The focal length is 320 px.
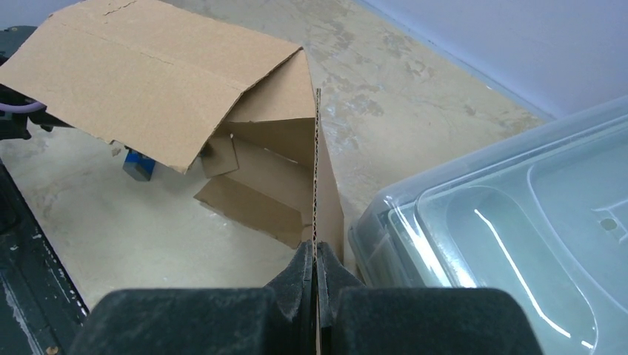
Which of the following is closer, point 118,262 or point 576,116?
point 576,116

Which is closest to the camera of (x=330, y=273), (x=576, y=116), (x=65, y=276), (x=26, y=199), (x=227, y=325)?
(x=227, y=325)

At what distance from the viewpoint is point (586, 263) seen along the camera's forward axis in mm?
227

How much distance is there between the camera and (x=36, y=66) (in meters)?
0.22

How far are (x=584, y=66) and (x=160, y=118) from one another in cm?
58.9

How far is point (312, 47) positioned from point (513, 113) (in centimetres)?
38.5

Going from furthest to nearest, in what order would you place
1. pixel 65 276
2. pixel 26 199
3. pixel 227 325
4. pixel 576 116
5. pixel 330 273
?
pixel 26 199 → pixel 65 276 → pixel 576 116 → pixel 330 273 → pixel 227 325

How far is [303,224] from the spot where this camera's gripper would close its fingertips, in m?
0.32

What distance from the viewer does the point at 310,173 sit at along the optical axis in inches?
18.71

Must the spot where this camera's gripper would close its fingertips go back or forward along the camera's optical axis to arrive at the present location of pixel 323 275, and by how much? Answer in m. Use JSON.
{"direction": "back", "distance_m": 0.050}

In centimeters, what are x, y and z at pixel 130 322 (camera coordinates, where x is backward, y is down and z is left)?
(-3.2, 1.4, 1.9)

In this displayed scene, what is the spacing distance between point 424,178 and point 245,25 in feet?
1.84

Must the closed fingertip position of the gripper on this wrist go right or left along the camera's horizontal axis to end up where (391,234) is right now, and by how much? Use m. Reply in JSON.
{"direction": "right", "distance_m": 0.059}

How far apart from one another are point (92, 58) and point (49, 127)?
0.43m

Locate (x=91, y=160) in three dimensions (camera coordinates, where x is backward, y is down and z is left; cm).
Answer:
(-52.4, -3.5, 37.7)

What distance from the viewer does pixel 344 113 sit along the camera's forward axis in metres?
0.55

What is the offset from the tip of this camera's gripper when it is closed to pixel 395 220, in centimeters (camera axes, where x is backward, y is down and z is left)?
(-10.4, 0.4, -6.1)

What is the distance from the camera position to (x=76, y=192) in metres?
0.50

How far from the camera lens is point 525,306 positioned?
0.21m

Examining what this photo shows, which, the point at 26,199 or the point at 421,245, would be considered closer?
the point at 421,245

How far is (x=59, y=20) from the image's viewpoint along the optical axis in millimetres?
230

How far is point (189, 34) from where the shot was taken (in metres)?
0.22

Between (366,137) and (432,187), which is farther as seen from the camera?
(366,137)

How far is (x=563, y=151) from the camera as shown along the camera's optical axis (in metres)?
0.27

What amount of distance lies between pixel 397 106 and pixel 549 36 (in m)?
0.25

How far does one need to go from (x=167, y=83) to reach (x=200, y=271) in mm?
315

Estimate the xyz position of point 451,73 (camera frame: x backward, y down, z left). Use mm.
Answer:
(-589, -200, -242)
